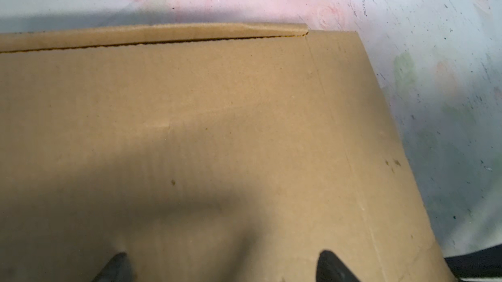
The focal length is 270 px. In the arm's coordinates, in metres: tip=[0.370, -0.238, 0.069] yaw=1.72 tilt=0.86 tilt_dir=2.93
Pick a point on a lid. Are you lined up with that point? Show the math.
Lid: pixel (164, 135)
Where the gripper would land if lowered vertically: (210, 260)
Error right in the image ~ -0.019 m
Error up in the image ~ 0.043 m
Image right, in the arm's axes = (cos(yaw), sin(yaw)) = (cos(1.72), sin(1.72)) = (-0.149, 0.989)
Image up, in the arm's axes = (-sin(yaw), cos(yaw)) = (-0.989, -0.149)
Move = error right * image right + error up * image up = -0.019 * (-0.149, 0.989) + 0.043 * (-0.989, -0.149) = (-0.040, -0.025) m
Goal = tip + move = (0.370, -0.238) + (-0.040, -0.025) = (0.330, -0.263) m
Length of the move = sqrt((-0.040)**2 + (-0.025)**2) = 0.047 m
Lined up (within 0.02 m)? 0.047 >= 0.02, so no
